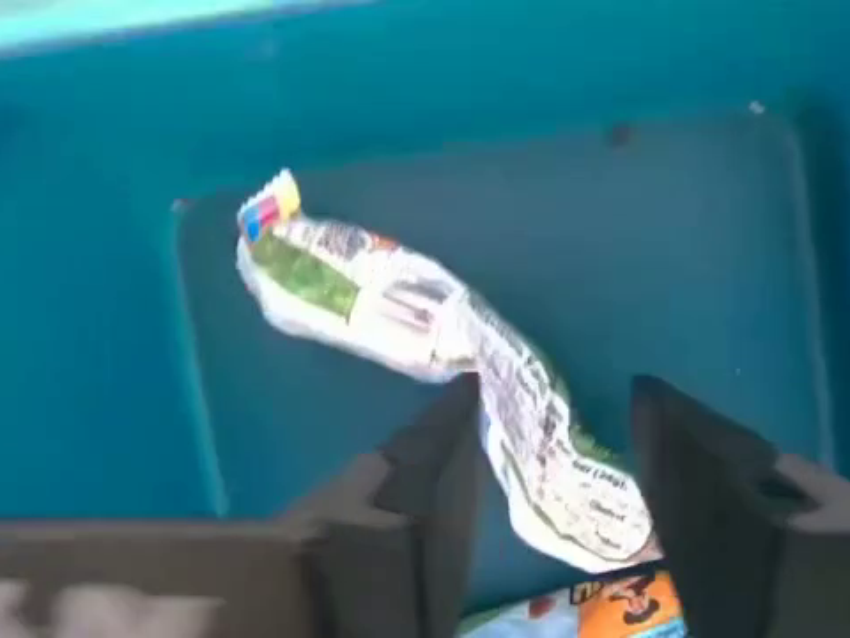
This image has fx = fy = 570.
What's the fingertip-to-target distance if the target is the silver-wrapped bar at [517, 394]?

1.5 cm

